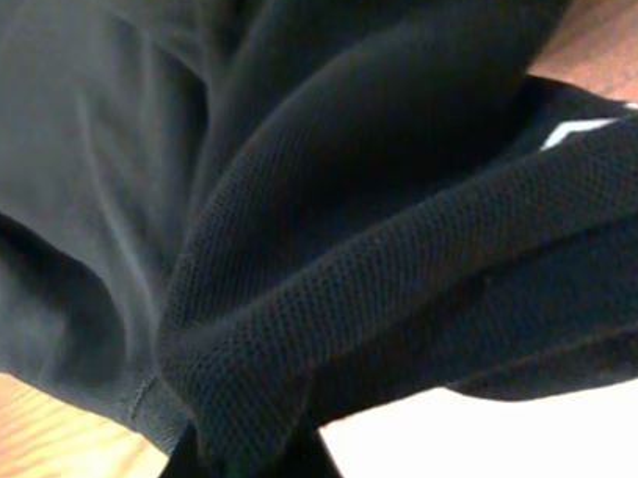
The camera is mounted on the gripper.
Prompt: Estimate the camera's range to the point at (566,475). In inches, please.
Response: The point at (566,475) sits about 7.5 inches away.

Prompt: The point at (607,38) is it farther from camera than the point at (105,279)?
Response: no

Prompt: Who's farther from the camera here, the point at (361,449) or the point at (284,466)?
Response: The point at (361,449) sits farther back.

Prompt: How far away does the point at (424,456) sit from the point where this was shot in inches?
Response: The point at (424,456) sits about 8.1 inches away.

